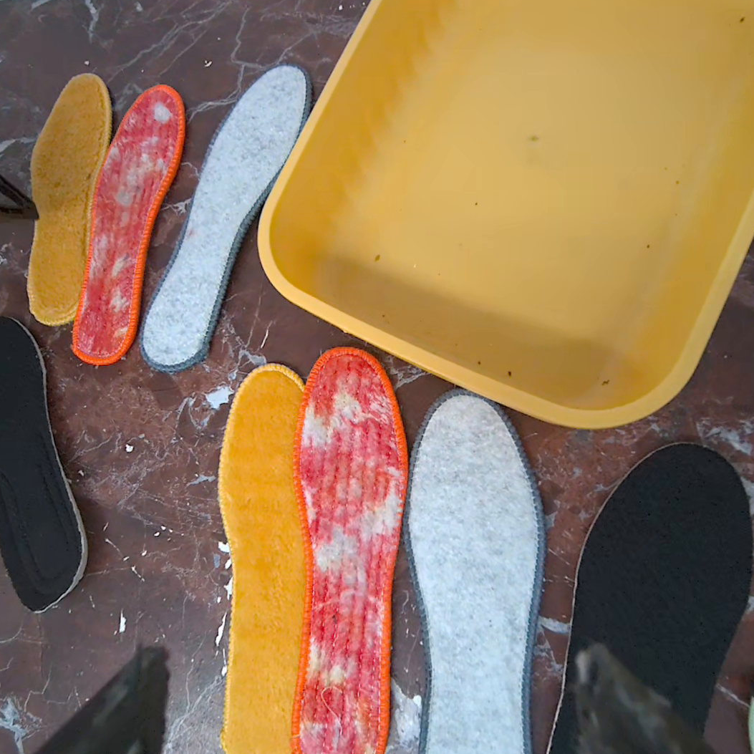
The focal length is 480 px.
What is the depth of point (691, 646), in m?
0.25
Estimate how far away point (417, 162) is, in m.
0.36
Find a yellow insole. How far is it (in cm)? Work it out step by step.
Pixel: (71, 144)
Edges: (38, 321), (85, 74)
Size in pixels = sqrt((85 - 38)^2 + (321 - 74)^2) = 251 px
Real size: about 23.2 cm
Distance from the camera = focal length * real size / size in pixels = 480 * 23.2 / 251 = 44.4 cm
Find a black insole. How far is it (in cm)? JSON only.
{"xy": [34, 513], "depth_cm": 35.7}
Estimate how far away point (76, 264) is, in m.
0.41
